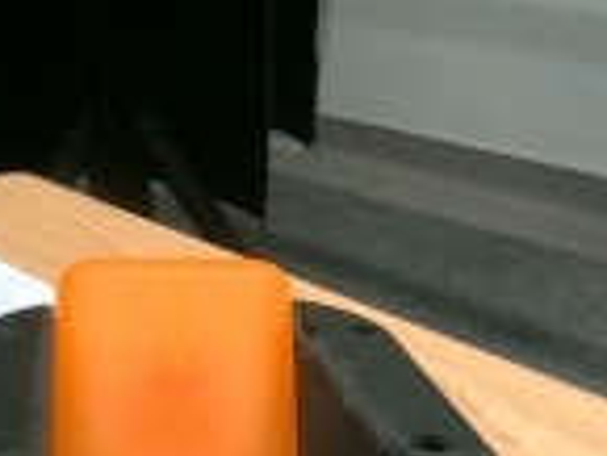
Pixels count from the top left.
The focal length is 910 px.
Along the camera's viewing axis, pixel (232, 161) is 1.41m out.
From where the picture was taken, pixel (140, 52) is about 1.38m away.
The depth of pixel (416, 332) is 0.44m.
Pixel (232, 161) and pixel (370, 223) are 0.37m apart.
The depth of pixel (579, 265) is 1.59m.
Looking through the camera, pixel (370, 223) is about 1.70m away.
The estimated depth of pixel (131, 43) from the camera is 1.37m.
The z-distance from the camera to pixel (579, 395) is 0.41m.
